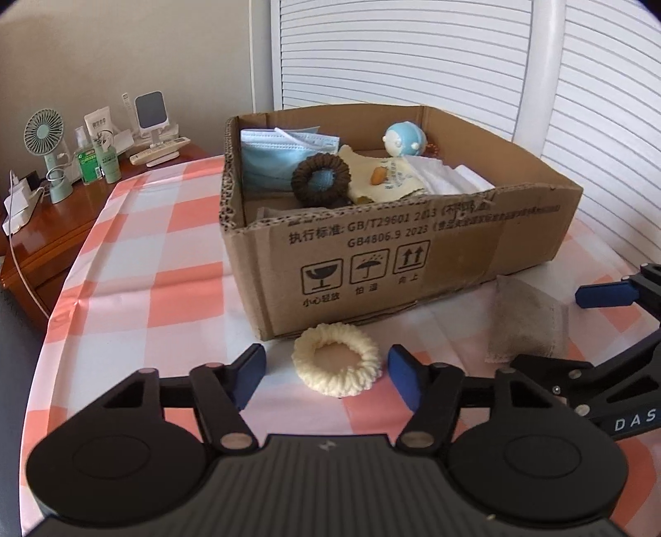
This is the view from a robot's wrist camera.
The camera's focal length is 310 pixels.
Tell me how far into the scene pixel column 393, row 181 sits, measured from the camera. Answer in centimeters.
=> It's roughly 28 cm from the lens.
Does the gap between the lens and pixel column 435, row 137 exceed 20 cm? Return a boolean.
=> true
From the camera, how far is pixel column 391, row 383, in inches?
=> It's roughly 6 in from the lens.
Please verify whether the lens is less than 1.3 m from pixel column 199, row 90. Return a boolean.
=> true
